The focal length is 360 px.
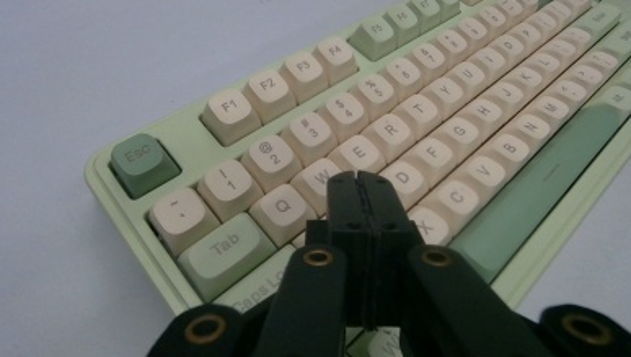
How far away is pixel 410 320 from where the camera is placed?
7.1 centimetres

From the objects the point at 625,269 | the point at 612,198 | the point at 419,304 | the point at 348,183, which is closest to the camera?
the point at 419,304

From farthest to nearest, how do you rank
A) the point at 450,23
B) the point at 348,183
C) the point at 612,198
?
the point at 450,23 → the point at 612,198 → the point at 348,183

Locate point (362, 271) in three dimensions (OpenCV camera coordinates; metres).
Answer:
(0.010, 0.020, 0.076)

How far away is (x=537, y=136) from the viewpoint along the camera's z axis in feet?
0.497

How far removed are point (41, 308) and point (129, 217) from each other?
0.169ft

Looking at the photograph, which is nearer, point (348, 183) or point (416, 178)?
point (348, 183)

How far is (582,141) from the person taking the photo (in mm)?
154

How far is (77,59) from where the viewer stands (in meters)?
0.207

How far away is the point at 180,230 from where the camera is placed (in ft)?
0.373

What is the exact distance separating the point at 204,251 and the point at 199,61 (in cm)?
14.1

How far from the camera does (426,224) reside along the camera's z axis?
4.91 inches

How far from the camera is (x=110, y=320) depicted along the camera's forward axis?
0.422ft

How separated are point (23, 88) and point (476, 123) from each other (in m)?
0.233

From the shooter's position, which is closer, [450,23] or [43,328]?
[43,328]

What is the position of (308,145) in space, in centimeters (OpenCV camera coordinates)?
(-0.2, -1.2, 13.6)

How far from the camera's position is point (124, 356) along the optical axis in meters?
0.122

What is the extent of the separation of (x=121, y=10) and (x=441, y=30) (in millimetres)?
204

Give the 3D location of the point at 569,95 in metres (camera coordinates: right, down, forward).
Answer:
(0.123, -0.040, 0.169)

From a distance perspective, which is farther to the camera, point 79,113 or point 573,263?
point 79,113

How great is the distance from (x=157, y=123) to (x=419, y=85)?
4.58 inches

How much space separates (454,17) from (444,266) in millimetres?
183

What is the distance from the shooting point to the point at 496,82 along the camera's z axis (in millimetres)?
178
